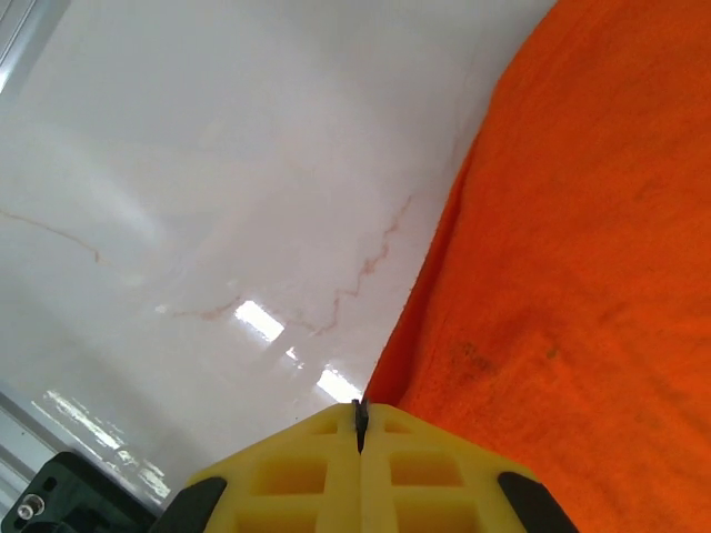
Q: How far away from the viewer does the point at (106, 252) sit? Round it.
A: 0.24 m
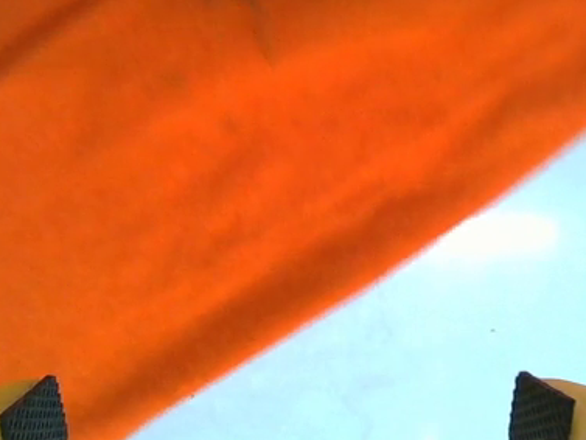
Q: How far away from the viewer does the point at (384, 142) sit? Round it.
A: 0.16 m
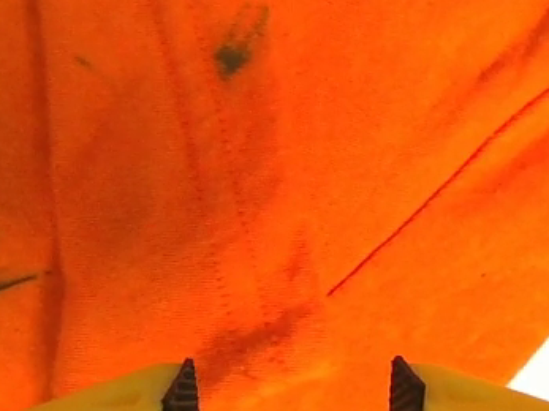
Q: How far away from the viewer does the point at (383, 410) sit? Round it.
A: 0.15 m
